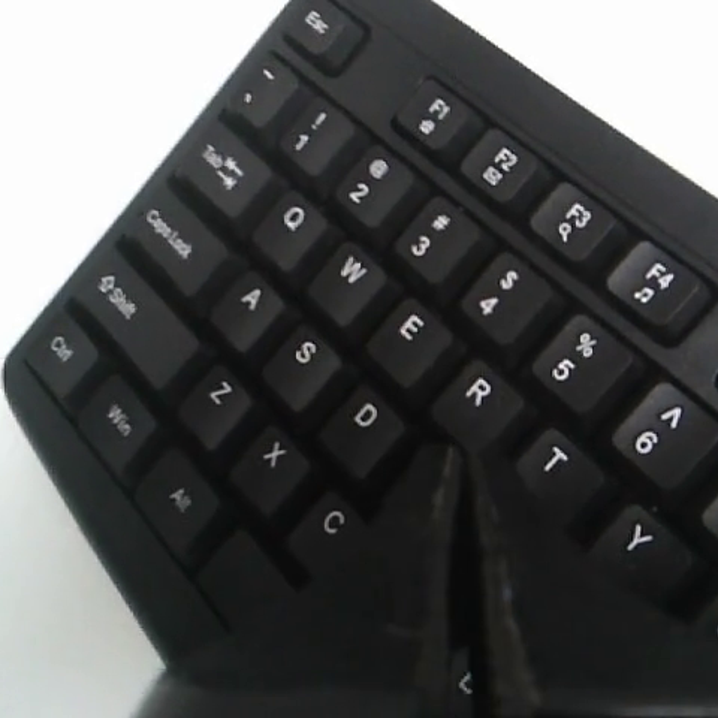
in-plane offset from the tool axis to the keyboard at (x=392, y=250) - 1 cm to the left and 4 cm up
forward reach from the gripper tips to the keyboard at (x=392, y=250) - 5 cm
